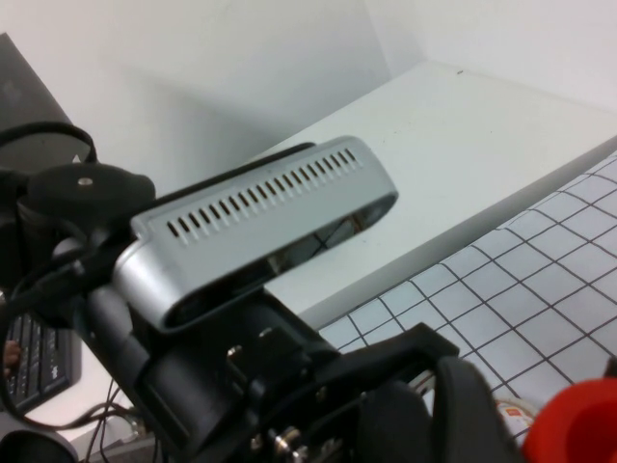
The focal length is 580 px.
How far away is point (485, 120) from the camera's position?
85.6 cm

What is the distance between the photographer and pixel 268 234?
0.161 meters

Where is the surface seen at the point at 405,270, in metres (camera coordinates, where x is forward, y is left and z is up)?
(0.698, -0.125, -0.037)

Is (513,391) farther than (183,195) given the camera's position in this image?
Yes

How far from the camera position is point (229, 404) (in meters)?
0.179

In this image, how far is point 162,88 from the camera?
112.4 cm

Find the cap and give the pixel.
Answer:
(579,425)

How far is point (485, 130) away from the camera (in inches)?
32.72

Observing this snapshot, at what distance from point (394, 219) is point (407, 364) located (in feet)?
1.835

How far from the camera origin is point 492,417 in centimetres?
8.8

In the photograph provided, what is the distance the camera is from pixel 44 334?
876 mm

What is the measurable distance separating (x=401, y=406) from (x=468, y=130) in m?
0.729

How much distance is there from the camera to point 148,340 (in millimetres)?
199

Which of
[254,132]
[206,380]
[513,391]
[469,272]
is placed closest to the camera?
[206,380]

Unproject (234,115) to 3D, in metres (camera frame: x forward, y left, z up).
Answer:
(1.195, 0.136, 0.255)

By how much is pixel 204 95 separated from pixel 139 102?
126 millimetres

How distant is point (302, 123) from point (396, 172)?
0.443m

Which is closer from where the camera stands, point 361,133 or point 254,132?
point 361,133
